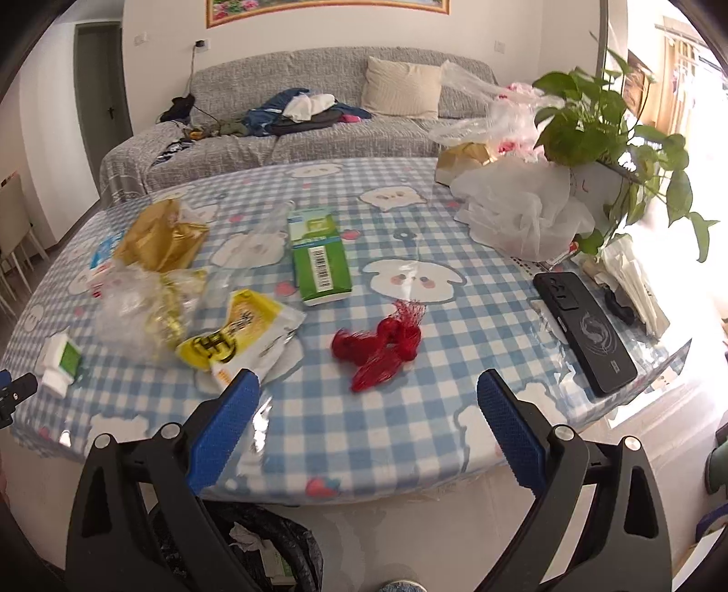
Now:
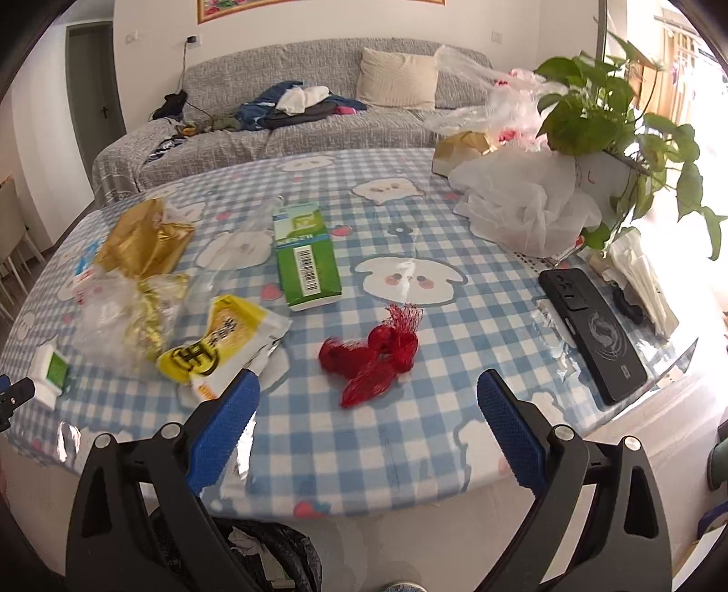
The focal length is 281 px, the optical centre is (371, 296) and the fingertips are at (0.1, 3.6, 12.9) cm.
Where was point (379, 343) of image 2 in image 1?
[386, 333]
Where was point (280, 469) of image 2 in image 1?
[293, 448]
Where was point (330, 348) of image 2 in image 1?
[341, 338]
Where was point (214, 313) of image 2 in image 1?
[233, 306]
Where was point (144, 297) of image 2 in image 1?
[166, 288]
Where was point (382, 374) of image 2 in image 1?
[389, 362]
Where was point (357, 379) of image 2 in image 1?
[366, 366]
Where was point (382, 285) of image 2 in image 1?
[388, 284]
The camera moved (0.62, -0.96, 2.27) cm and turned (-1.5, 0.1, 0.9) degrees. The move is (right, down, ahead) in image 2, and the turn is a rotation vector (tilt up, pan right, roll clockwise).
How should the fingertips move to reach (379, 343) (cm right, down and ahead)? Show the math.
Match in image 1: (386, 333)
Lens distortion: small
With the camera's turn undone = (386, 333) rotated by (1.5, -0.1, -0.9) degrees = (386, 325)
Disparity in y = 325 - 343 = -18 px
Pixels from centre = 325 - 296 = 29 px
Depth = (focal length * move down - pixels from centre * move ahead) / disparity = (281 * (-0.96) - 29 * 2.27) / (-18) = (-269.76 - 65.83) / (-18) = -335.59 / (-18) = 18.6 cm
Right of the camera = (x - centre x) * depth / focal length = (379 - 371) * 18.6 / 281 = 0.5 cm
Down from the camera = (y - centre y) * depth / focal length = (343 - 296) * 18.6 / 281 = 3.1 cm
From the fingertips = (right, down, depth) - fingertips = (0.5, 3.1, 18.6) - (0.1, 3.6, 12.9) = (0.4, -0.5, 5.7) cm
Between the fingers? no
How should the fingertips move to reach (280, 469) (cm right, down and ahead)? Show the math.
Match in image 1: (293, 448)
Lens distortion: too large to triangulate
Estimated depth ≈ 14.9 cm
Right of the camera ≈ -5.8 cm
Down from the camera ≈ 11.1 cm
From the fingertips = (right, down, depth) - fingertips = (-5.8, 11.1, 14.9) - (0.1, 3.6, 12.9) = (-5.9, 7.5, 2.0) cm
Between the fingers? no
